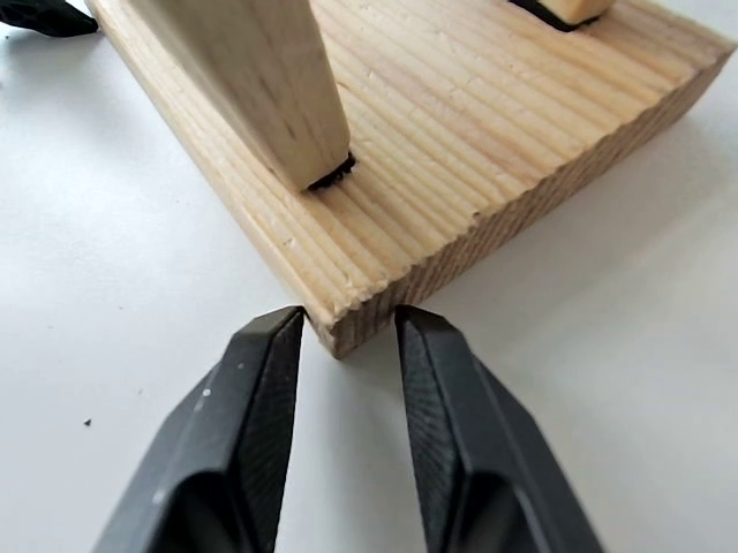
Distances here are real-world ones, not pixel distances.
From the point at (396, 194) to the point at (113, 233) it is 10.0 cm.
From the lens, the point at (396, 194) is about 9.7 cm away.
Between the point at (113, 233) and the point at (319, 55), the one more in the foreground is the point at (319, 55).
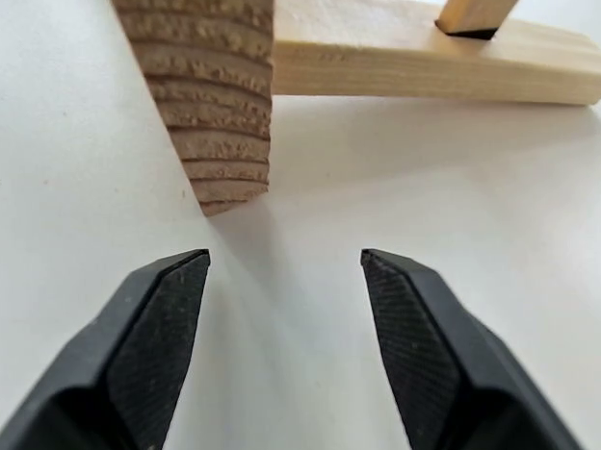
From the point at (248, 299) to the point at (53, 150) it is 9.9 cm.
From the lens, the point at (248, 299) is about 10.7 cm away.
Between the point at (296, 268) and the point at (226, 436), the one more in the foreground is the point at (226, 436).
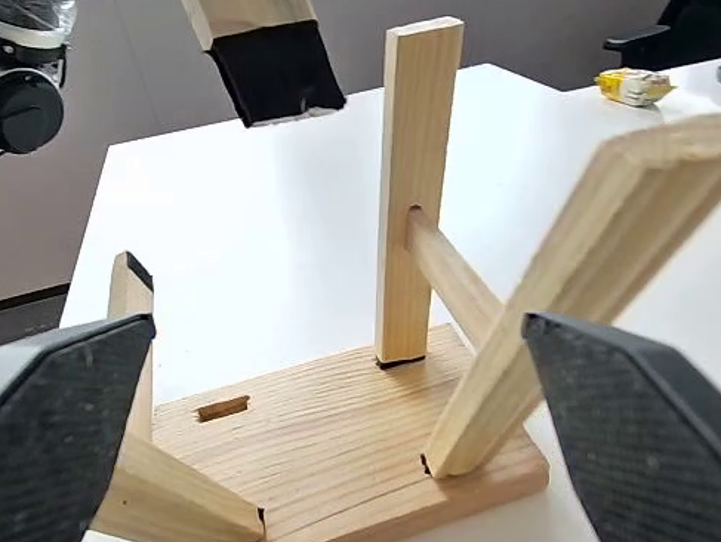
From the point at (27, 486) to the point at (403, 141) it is 21.0 cm.
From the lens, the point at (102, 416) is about 7.9 cm away.
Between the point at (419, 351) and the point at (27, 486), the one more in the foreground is the point at (27, 486).
